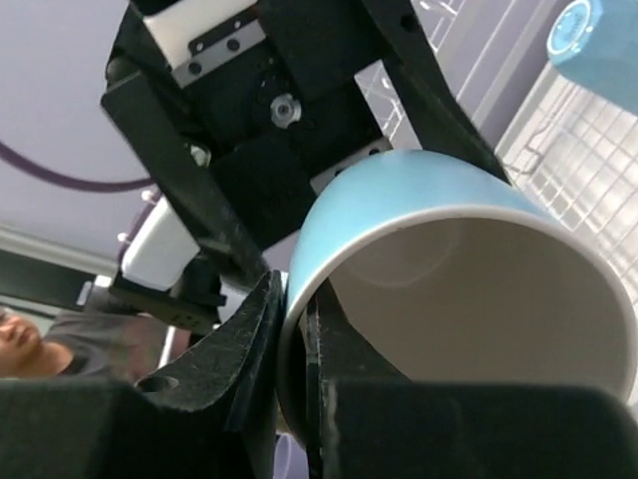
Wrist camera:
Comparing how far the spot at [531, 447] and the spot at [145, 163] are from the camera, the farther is the spot at [145, 163].
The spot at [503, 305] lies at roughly 0.178 meters from the camera.
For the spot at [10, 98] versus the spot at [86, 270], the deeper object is the spot at [86, 270].
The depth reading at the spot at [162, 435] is 0.041 meters.
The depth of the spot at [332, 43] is 0.233 meters.
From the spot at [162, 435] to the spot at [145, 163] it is 0.187 meters.
